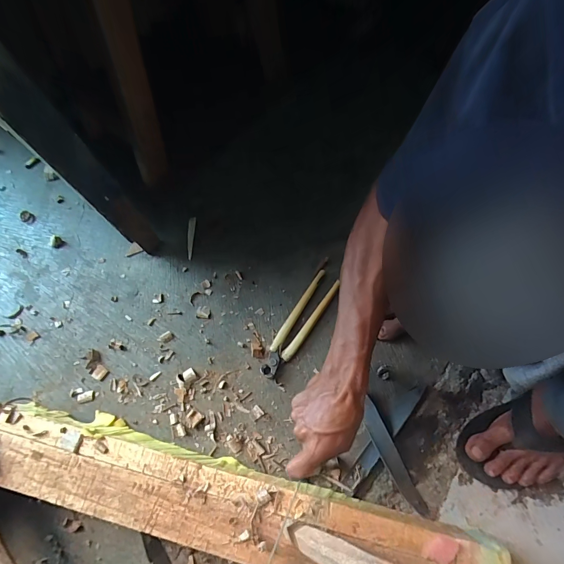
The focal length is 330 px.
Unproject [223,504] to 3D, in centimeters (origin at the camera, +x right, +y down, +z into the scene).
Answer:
(-7.9, 30.0, 45.1)

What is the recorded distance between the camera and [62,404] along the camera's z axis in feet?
1.91

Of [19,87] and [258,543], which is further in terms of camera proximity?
[258,543]

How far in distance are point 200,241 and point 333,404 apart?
1.463 feet

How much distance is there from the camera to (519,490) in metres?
0.51

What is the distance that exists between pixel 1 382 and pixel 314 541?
0.60 metres

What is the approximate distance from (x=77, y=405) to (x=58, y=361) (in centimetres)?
9.1

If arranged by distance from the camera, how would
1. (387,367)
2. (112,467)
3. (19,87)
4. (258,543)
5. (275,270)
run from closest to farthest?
1. (19,87)
2. (258,543)
3. (112,467)
4. (387,367)
5. (275,270)

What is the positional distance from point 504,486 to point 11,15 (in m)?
1.18

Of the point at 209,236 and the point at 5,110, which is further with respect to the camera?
the point at 209,236

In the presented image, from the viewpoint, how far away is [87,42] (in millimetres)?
603

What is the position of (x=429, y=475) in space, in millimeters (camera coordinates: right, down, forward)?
(235, 308, 533)

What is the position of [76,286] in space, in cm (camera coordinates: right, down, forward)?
(-40.8, 0.8, 66.5)

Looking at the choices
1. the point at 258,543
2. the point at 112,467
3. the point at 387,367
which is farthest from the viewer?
the point at 387,367

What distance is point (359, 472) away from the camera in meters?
0.54

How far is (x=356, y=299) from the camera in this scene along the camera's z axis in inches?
15.94

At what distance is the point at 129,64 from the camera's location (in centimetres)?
50.1

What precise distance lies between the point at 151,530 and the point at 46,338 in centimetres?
39.2

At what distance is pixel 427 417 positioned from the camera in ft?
1.84

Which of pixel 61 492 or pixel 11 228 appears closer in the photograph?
pixel 61 492

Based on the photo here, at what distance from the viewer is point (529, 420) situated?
1.624 feet

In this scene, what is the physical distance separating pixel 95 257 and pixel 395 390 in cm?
63.6

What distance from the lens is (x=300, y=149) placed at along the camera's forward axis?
2.478 ft
